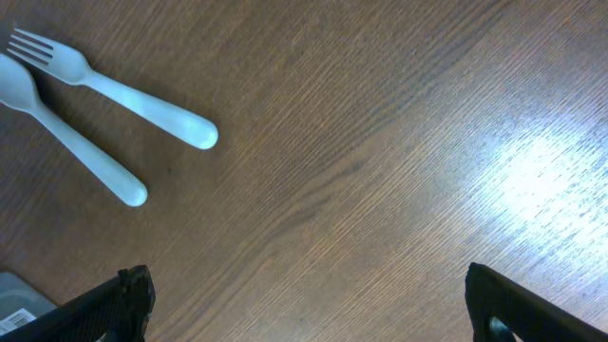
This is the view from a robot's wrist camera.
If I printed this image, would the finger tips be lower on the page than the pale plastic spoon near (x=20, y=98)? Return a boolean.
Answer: True.
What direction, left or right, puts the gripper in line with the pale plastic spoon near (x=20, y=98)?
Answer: Looks like left.
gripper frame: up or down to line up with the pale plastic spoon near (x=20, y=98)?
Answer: Move the gripper up.
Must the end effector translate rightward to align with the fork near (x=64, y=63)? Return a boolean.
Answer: False
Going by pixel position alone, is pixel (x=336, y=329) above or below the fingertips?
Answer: Pixel (x=336, y=329) appears below the fingertips in the shot.
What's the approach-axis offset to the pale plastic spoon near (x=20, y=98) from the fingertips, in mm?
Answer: 158 mm in the pointing direction.
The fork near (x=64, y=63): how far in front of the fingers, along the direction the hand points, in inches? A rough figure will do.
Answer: Estimated 6 in.
